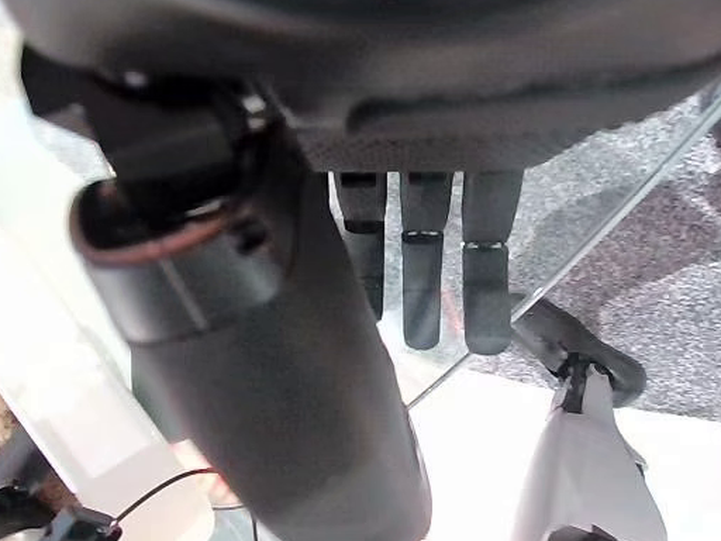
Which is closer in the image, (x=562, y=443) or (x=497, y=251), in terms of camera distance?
(x=497, y=251)

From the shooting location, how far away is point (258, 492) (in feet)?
0.252

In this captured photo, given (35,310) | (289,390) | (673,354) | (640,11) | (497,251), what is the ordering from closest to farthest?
(640,11), (289,390), (497,251), (35,310), (673,354)

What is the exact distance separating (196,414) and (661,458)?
2.442 ft

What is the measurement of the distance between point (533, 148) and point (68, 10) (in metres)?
0.064

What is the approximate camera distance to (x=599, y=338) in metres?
0.573

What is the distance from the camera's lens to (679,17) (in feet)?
0.152

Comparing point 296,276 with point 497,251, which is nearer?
point 296,276

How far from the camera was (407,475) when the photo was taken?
94 mm

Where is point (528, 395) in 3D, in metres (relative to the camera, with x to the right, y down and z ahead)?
(0.268, 0.198, 0.652)

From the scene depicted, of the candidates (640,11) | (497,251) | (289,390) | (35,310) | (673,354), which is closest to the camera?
(640,11)

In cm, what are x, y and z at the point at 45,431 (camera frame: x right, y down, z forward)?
(-22.2, 11.5, 31.0)

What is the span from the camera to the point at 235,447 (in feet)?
0.233

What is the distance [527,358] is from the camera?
0.632m

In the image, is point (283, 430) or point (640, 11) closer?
point (640, 11)

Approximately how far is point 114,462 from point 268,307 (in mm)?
348

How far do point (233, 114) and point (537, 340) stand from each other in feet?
1.939

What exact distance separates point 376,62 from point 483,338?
0.116 m

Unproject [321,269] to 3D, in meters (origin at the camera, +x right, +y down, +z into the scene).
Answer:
(-0.006, 0.000, 0.065)

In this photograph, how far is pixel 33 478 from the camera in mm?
340

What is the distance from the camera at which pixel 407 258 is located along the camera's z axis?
160 millimetres

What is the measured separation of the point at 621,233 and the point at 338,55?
58.0 cm

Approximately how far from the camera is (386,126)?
0.064m
